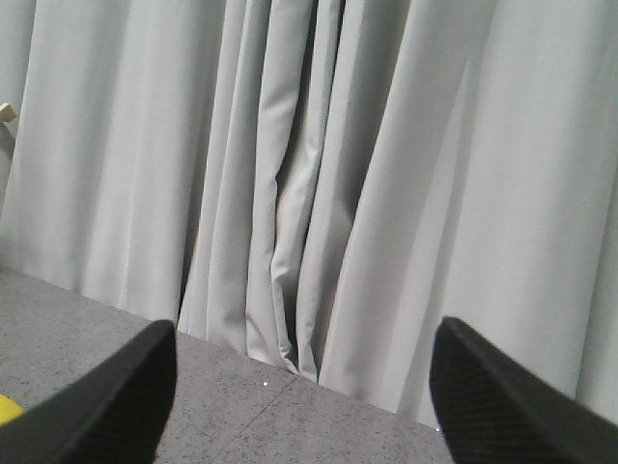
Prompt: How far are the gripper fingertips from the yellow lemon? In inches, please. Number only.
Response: 13.2

